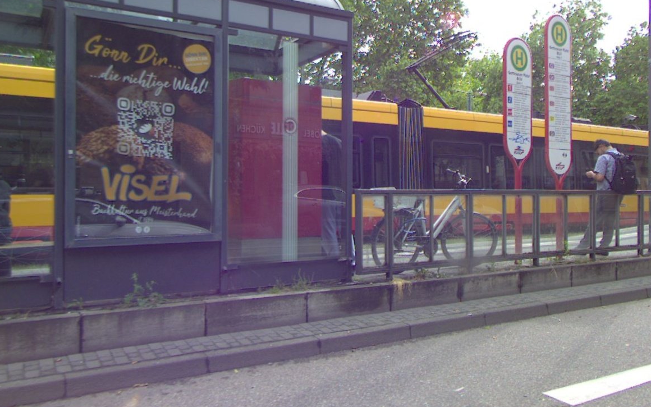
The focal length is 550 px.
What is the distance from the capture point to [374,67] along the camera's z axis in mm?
37391

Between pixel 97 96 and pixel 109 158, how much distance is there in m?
0.50

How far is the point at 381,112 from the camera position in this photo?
13.1 metres

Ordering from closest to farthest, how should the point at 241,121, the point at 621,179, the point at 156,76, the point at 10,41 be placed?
the point at 156,76
the point at 241,121
the point at 10,41
the point at 621,179

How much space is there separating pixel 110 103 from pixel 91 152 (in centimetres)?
43

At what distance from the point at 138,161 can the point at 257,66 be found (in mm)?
2894

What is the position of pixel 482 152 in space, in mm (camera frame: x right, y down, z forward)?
(4146, -1310, 14645)

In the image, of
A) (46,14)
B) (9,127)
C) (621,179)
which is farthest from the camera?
(9,127)

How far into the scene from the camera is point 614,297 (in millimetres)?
7036

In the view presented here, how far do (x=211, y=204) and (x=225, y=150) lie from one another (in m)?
0.63

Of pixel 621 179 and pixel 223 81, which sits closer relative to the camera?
pixel 223 81

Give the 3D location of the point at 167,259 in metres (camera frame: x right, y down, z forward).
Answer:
(-1.39, 0.47, 4.85)

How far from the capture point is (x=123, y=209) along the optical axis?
15.3 ft

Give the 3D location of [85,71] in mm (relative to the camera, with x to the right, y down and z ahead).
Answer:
(-1949, -1033, 4436)

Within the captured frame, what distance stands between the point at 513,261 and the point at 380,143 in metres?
6.46

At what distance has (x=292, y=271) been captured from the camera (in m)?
5.30

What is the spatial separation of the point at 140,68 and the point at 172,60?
298 mm

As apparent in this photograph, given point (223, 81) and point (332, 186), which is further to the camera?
point (332, 186)

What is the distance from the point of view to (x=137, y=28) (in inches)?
183

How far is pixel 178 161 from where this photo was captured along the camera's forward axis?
16.0 feet

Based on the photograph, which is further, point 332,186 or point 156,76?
point 332,186

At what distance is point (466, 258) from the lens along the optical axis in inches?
261

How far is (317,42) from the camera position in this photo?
19.5 feet
